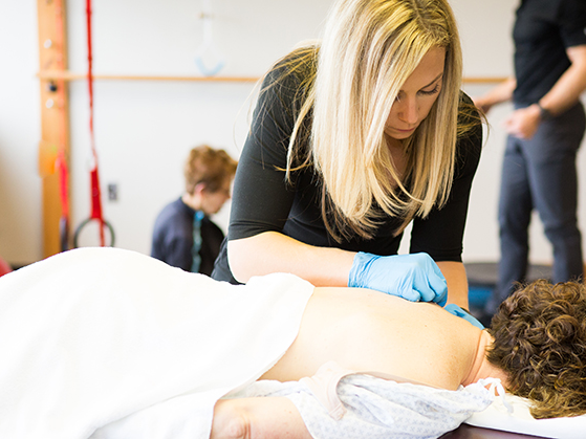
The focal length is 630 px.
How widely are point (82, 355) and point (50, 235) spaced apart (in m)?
2.67

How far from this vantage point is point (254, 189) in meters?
1.17

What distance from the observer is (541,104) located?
2.35 m

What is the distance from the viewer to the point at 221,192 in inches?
95.6

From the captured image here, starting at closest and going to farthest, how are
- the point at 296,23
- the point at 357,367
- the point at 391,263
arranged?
the point at 357,367
the point at 391,263
the point at 296,23

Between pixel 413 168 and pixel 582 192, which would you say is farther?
pixel 582 192

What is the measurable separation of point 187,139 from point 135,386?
259 centimetres

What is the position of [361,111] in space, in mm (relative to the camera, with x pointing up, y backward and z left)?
(182, -1068, -115)

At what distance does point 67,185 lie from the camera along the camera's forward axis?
3415 millimetres

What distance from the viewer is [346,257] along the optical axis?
1201 millimetres

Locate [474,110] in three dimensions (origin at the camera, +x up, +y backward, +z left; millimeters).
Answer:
(219, -1275, -365)

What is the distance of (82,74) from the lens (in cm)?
322

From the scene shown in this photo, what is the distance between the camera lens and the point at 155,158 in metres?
3.41

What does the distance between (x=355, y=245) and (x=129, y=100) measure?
7.82 ft

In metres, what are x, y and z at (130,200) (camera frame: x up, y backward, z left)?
(0.10, -3.43, 0.88)

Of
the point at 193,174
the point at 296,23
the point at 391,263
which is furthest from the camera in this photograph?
the point at 296,23

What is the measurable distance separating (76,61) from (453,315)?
9.19 feet

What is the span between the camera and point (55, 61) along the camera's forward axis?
3288 mm

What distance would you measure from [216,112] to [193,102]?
0.44 feet

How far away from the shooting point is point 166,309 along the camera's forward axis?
104cm

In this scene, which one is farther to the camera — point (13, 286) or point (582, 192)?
point (582, 192)

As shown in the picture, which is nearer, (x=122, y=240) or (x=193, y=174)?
(x=193, y=174)

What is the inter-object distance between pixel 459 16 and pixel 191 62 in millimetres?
1395
